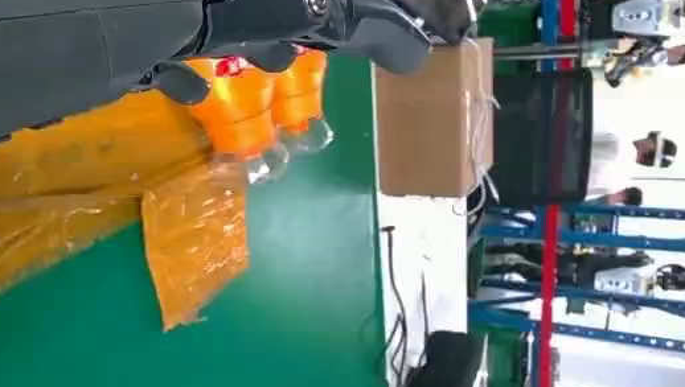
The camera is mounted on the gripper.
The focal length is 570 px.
Prompt: Would you say point x=554, y=157 is behind point x=396, y=139, depth-wise, from the camera's view? Return a boolean.
Response: true

Prompt: Would you say point x=583, y=134 is behind point x=111, y=116, depth-wise, from the camera's view? Return a boolean.
Response: true

Prompt: Would you say point x=567, y=193 is behind point x=443, y=25, depth-wise, from the camera's view? Return a boolean.
Response: true

